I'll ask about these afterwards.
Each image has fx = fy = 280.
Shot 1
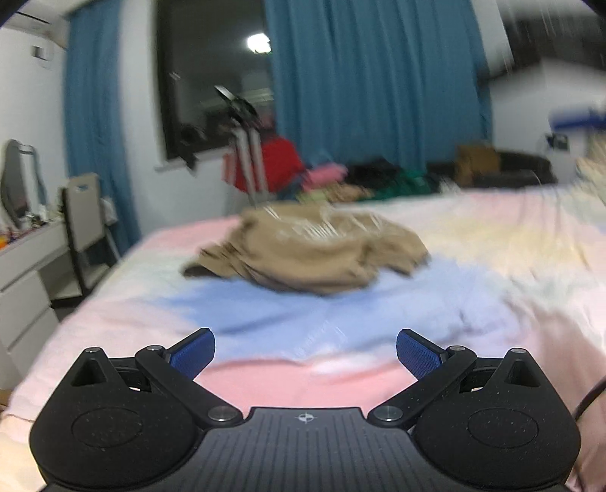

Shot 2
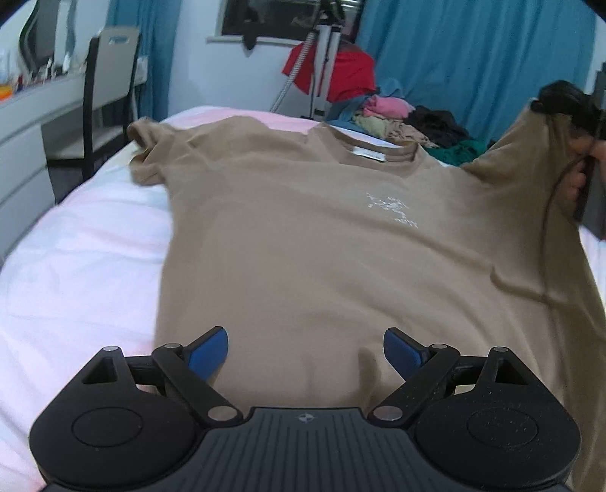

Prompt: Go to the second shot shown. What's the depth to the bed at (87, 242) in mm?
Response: 209

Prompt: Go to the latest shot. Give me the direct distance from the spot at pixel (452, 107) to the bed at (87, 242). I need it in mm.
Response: 1728

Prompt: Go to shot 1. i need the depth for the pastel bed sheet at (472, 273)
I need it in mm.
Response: 371

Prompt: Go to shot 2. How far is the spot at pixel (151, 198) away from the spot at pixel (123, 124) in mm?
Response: 1266

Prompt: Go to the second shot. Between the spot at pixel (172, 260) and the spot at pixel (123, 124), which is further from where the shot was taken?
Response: spot at pixel (123, 124)

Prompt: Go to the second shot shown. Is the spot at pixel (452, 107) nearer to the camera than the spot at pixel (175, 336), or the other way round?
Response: spot at pixel (175, 336)

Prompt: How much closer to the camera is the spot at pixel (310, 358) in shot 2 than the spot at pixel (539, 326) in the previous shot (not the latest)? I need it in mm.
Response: 66

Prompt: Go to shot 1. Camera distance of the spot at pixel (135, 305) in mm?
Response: 383

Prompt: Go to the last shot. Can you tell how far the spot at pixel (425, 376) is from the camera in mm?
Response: 75

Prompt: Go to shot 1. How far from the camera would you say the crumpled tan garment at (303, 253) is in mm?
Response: 371

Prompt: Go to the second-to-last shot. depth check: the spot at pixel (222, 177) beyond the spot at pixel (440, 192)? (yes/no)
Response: yes

